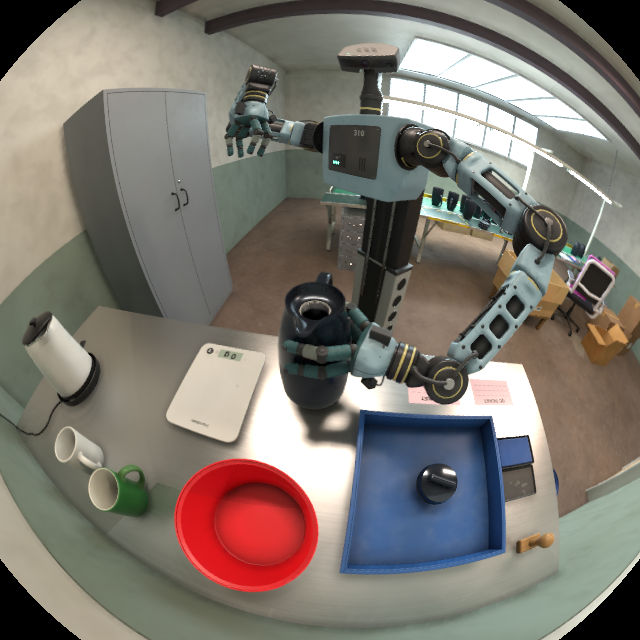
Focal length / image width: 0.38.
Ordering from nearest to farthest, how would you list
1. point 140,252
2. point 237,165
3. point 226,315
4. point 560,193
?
1. point 140,252
2. point 226,315
3. point 237,165
4. point 560,193

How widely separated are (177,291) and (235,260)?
4.533 feet

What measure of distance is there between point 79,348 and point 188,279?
117.7 cm

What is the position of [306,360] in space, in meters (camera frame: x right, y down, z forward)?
(-0.020, 0.060, 0.351)

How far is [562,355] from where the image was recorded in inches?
64.68

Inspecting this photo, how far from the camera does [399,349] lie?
1.062 feet

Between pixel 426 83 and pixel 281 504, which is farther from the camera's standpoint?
pixel 426 83

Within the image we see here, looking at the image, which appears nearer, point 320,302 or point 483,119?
point 320,302

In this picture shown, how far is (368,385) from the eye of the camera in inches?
15.83

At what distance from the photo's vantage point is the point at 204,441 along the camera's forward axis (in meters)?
0.386

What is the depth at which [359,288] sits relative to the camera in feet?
3.403

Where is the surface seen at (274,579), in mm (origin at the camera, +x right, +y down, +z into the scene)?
(-57, 323, 169)

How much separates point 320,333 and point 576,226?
23.531 ft

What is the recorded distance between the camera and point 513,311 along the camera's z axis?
0.894 ft

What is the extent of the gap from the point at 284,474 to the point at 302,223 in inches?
146.22

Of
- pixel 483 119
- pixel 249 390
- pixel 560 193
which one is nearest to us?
pixel 249 390

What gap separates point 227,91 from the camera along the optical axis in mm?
1722

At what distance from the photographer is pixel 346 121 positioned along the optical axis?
1.562ft

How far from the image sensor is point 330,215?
8.335 feet

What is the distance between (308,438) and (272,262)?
2440 millimetres

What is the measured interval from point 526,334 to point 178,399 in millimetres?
2863

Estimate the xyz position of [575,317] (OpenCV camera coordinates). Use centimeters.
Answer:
(382.6, -3.7, 213.7)

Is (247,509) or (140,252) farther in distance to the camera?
(140,252)
